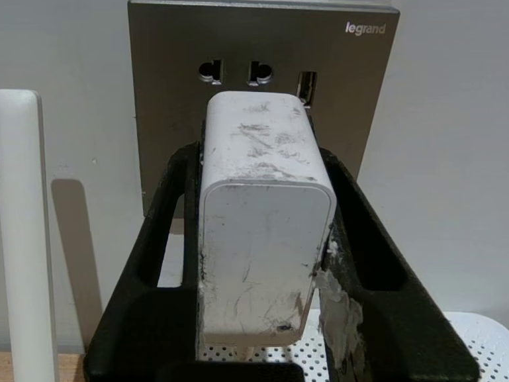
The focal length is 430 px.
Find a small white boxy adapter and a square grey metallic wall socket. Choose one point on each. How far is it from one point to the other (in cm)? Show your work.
Small white boxy adapter: pixel (263, 218), depth ≈ 9.5 cm
Square grey metallic wall socket: pixel (255, 51), depth ≈ 13.9 cm
Offset across the image ≈ 5.0 cm
Depth offset = 13.9 - 9.5 = 4.4 cm
Distance = sqrt(offset across the image^2 + depth offset^2) = sqrt(5.0^2 + 4.4^2) = 6.7 cm
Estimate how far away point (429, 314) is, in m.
0.076
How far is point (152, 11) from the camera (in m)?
0.132
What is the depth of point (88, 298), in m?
0.217
